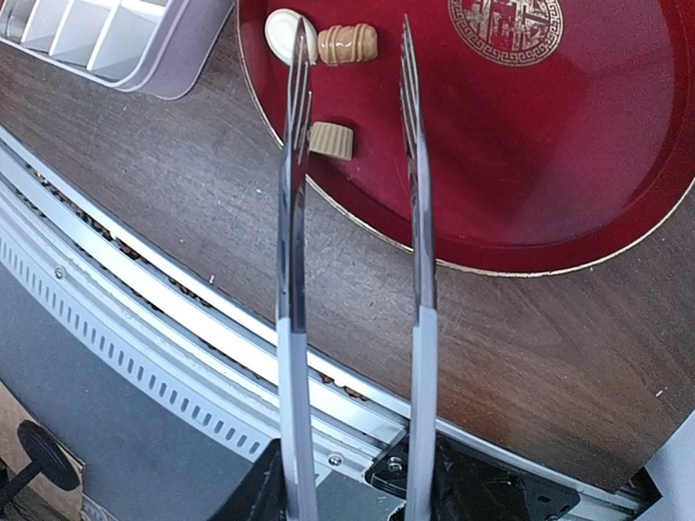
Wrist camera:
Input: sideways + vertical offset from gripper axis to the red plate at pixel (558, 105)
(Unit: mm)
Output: 116 mm right, then 96 mm up
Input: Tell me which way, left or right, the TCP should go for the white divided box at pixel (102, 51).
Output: left
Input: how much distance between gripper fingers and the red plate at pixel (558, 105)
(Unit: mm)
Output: 202 mm
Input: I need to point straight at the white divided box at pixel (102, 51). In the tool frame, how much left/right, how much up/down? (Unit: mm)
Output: 144 mm left, then 133 mm up
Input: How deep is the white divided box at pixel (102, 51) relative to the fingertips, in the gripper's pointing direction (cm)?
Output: 12.3 cm
